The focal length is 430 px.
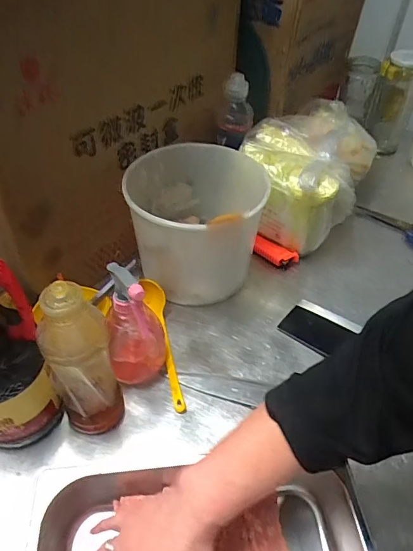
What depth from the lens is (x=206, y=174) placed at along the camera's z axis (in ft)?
2.345

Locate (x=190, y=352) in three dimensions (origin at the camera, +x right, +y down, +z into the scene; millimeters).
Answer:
(-23, 111, 618)

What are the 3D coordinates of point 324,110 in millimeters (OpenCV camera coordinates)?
(208, -290, 756)

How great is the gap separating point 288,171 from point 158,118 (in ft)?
0.719

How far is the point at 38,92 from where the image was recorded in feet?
1.615

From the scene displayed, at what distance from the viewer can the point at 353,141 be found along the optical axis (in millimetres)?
743

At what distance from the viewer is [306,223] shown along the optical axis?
69.6 centimetres

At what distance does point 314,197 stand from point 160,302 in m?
0.280

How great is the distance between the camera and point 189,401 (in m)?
0.564

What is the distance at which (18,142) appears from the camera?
1.596 feet

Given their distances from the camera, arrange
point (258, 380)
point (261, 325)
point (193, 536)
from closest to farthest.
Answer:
point (193, 536) < point (258, 380) < point (261, 325)

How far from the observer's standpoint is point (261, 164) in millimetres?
681

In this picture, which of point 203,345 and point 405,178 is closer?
point 203,345

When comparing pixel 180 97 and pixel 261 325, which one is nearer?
pixel 261 325

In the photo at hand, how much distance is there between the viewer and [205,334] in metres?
0.638

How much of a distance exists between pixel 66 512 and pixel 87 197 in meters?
0.398

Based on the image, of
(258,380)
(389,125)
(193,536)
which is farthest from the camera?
(389,125)

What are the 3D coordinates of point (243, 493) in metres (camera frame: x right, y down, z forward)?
(0.030, 0.178, 0.351)

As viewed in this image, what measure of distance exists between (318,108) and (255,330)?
1.403 feet

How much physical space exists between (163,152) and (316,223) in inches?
10.56

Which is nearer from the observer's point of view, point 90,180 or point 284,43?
point 90,180

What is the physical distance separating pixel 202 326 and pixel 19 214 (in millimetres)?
296

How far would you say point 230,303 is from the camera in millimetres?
677
